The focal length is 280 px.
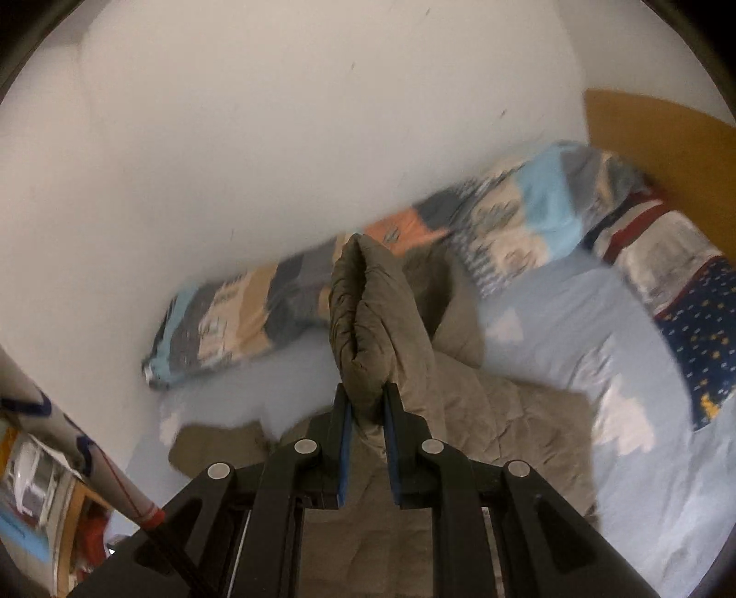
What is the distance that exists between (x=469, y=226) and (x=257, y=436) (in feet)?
2.227

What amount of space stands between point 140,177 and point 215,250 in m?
0.556

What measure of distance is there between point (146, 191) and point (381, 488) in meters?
1.447

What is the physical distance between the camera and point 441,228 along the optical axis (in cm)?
68.4

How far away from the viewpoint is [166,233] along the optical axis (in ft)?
3.544

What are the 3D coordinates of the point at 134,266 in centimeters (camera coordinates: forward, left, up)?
(90.9, 98.1, 21.4)

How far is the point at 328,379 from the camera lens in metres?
0.640

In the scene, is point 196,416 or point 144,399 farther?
point 144,399

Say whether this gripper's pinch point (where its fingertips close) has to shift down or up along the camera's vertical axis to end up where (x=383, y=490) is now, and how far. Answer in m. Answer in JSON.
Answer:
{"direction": "down", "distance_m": 0.219}

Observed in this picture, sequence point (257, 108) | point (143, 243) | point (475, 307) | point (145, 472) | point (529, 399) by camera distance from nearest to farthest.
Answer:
1. point (529, 399)
2. point (475, 307)
3. point (145, 472)
4. point (257, 108)
5. point (143, 243)

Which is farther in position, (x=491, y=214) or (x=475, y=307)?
(x=491, y=214)

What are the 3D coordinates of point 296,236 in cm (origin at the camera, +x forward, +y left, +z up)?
(110.5, 26.8, 32.5)

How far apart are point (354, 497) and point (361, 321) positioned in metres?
0.351

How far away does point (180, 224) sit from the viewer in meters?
1.060

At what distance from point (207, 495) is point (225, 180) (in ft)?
3.882

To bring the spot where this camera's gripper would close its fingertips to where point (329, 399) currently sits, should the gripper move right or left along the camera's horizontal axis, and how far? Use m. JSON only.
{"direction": "left", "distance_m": 0.073}

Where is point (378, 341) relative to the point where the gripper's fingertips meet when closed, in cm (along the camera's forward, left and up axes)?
(0.3, -0.6, 2.5)

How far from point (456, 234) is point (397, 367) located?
62.9cm

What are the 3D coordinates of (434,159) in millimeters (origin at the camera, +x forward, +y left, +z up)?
(879, -258, 560)

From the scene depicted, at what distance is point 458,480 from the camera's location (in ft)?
0.203

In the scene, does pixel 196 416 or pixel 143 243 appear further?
pixel 143 243

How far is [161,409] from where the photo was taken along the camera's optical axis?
0.809 m

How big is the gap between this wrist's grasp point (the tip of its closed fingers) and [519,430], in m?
0.314

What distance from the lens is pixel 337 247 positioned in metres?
0.874

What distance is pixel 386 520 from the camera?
316 millimetres

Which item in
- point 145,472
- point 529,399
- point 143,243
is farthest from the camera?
point 143,243

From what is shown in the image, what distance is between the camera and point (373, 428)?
0.120 m
